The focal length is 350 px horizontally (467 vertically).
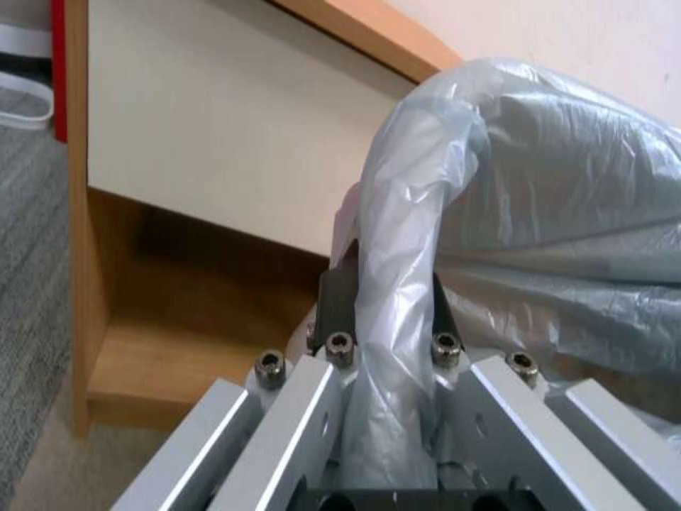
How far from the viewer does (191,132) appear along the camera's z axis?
0.874 feet

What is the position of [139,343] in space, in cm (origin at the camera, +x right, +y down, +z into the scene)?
(-25.9, 8.3, 44.3)

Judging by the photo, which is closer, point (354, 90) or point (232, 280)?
point (354, 90)

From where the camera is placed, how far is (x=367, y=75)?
263mm

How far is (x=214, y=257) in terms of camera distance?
592 mm

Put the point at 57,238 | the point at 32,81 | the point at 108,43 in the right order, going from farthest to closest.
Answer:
the point at 32,81, the point at 57,238, the point at 108,43

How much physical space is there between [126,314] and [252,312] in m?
0.172

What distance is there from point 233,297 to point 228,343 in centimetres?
7.0

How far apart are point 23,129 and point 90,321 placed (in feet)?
1.843

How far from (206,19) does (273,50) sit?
4.6 cm

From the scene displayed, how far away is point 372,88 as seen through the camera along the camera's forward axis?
0.883 feet

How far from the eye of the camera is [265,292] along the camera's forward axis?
0.594m

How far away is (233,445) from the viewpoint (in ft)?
0.270

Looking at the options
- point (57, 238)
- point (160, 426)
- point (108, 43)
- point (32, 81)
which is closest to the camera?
point (108, 43)

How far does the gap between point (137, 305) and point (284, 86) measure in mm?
351

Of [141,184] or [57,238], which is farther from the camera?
[57,238]

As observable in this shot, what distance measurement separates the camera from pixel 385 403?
0.295 feet

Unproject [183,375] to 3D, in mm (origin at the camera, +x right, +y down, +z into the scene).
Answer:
(-201, 113, 442)

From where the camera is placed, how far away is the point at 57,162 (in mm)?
680

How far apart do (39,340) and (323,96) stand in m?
0.477

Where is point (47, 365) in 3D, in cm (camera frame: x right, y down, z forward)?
(-38.6, 10.8, 45.3)

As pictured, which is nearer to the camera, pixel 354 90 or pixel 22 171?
pixel 354 90

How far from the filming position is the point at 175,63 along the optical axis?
0.788ft
